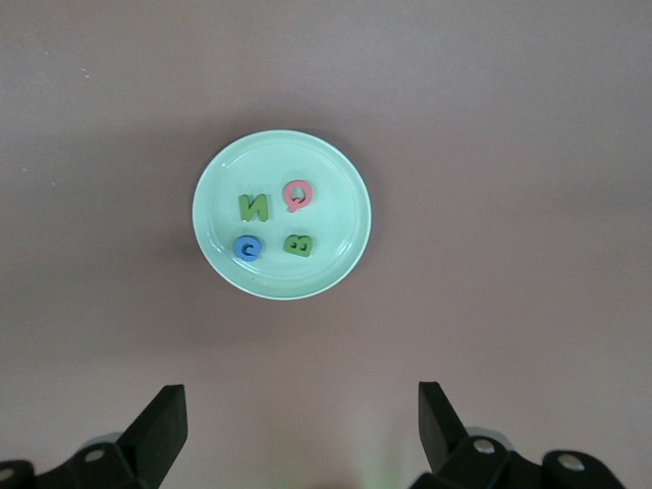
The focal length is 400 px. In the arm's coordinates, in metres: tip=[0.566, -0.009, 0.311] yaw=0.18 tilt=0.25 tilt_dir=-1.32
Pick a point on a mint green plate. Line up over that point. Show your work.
Mint green plate: at (257, 165)
Going straight down, the gripper lands at: (310, 203)
Error right in the picture ≈ -0.058 m
Error up in the picture ≈ 0.043 m
Picture right, in the arm's axes = (cos(yaw), sin(yaw)) = (cos(0.18), sin(0.18)) = (0.984, 0.179)
Picture up, in the arm's axes = (-sin(yaw), cos(yaw)) = (-0.179, 0.984)
Move = error right · picture right + error up · picture up = -0.058 · (0.984, 0.179) + 0.043 · (-0.179, 0.984) = (-0.065, 0.032) m
Target = tip + move = (0.566, -0.009) + (-0.065, 0.032) = (0.501, 0.023) m
Distance to move = √((-0.065)² + 0.032²) = 0.072 m
Lined up to begin with (within 0.02 m)? 0.072 ≥ 0.02, so no
